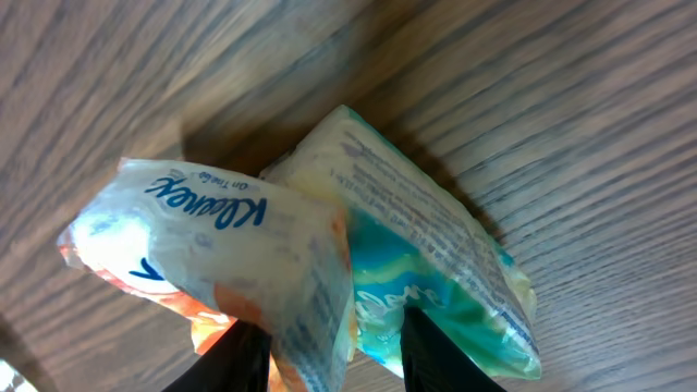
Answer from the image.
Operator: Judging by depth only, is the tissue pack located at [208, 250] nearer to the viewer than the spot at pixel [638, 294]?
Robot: Yes.
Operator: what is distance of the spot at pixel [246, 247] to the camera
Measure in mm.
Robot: 75 mm.
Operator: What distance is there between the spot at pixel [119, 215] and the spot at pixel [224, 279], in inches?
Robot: 1.3 in.
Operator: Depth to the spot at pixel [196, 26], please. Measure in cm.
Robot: 8.3 cm.
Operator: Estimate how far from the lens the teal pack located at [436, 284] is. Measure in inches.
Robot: 3.3 in.
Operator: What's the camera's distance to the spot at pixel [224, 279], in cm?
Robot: 7.2 cm.
